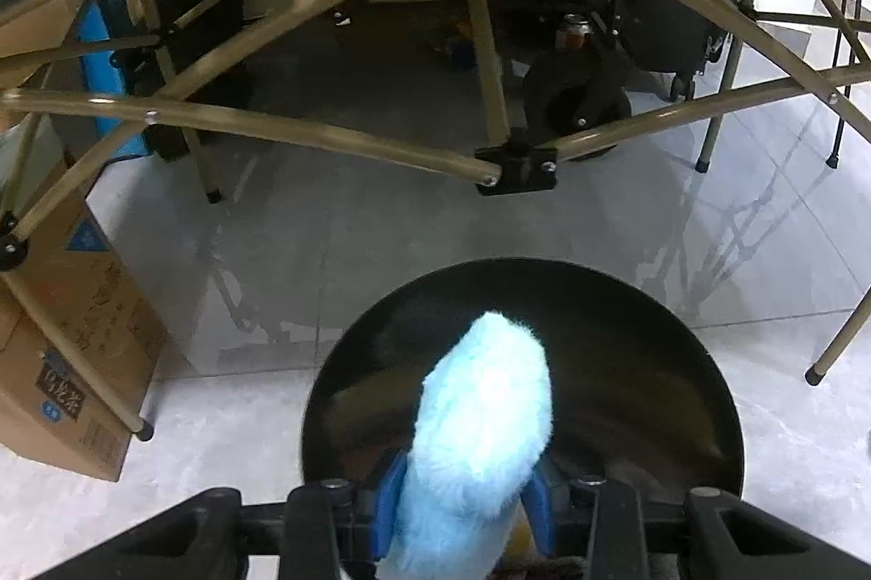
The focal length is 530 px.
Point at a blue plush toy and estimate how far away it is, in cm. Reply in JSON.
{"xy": [482, 426], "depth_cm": 12.1}
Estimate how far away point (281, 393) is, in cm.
57.2
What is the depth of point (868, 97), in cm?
112.7
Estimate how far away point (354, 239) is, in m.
0.714
